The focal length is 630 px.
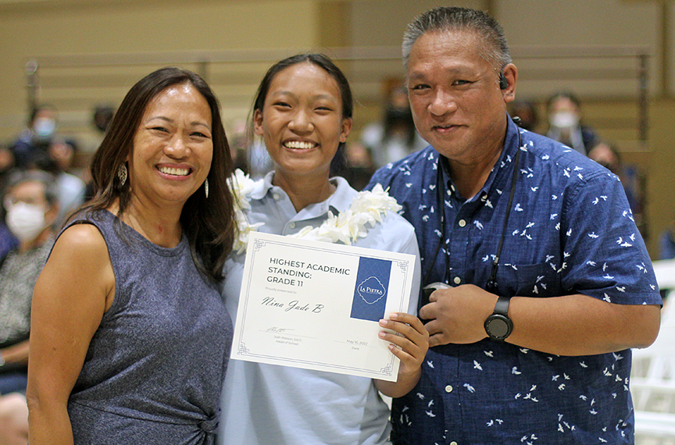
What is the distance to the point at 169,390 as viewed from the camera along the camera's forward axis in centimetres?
150

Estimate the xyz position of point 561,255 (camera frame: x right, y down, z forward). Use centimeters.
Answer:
(59, 9, 167)

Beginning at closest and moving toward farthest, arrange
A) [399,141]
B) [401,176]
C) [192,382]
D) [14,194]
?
1. [192,382]
2. [401,176]
3. [14,194]
4. [399,141]

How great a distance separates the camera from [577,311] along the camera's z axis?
1580 millimetres

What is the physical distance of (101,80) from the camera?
852 cm

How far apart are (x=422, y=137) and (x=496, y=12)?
22.6 feet

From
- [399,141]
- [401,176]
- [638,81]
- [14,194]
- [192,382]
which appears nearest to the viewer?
[192,382]

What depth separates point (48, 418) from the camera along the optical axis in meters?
1.41

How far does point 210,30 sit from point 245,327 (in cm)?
752

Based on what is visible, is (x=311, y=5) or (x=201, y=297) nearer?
(x=201, y=297)

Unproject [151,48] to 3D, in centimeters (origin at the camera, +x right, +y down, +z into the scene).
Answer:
(-249, -233, 849)

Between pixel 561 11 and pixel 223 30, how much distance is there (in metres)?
4.30

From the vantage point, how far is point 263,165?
229 centimetres

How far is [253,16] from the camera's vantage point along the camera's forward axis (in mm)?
8289

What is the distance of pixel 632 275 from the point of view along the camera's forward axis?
1549mm

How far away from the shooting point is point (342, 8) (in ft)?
27.0

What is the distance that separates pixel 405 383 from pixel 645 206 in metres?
5.32

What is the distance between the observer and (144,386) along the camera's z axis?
4.84 ft

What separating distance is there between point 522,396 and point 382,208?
0.63m

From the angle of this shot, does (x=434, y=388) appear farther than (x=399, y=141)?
No

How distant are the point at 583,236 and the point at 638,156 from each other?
5.06 meters

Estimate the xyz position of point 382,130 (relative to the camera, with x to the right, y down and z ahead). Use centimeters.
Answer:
(46, -94, 651)

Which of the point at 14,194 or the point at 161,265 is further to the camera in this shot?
the point at 14,194
